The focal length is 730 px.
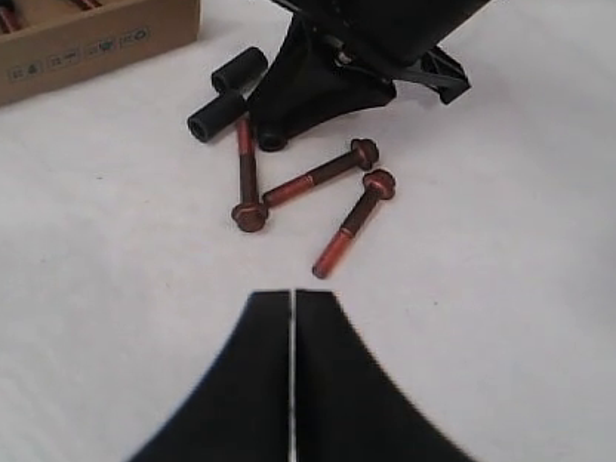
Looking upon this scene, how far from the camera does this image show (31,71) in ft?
1.266

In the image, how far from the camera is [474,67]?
47.6 centimetres

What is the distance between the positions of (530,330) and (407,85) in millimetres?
166

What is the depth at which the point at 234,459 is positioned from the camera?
7.3cm

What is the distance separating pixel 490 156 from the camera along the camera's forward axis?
0.443 metres

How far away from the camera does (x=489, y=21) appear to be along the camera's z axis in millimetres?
499

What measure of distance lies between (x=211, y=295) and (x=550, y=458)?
0.178m

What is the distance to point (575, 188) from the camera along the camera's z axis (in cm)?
44.2

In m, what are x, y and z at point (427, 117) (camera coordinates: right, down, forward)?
(0.074, -0.070, 0.449)

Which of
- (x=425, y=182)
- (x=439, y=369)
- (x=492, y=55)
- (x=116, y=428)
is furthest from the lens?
(x=492, y=55)

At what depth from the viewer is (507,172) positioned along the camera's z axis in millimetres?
439

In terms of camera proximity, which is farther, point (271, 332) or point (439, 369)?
point (439, 369)

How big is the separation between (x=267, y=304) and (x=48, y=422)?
25.6 cm

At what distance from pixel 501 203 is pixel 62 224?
0.244 m

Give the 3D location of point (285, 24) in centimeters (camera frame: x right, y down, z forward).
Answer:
(-1.5, -13.5, 46.5)

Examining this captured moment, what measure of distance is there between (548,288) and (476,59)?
16.2cm

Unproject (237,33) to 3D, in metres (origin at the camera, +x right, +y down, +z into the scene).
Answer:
(-0.045, -0.126, 0.455)

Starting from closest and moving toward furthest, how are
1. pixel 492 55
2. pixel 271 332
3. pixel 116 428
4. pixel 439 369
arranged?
pixel 271 332, pixel 116 428, pixel 439 369, pixel 492 55

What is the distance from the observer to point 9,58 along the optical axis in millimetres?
369

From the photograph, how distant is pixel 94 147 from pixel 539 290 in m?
0.255

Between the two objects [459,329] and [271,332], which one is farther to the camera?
[459,329]

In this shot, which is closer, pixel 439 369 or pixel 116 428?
pixel 116 428

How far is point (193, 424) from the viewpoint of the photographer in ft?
0.263
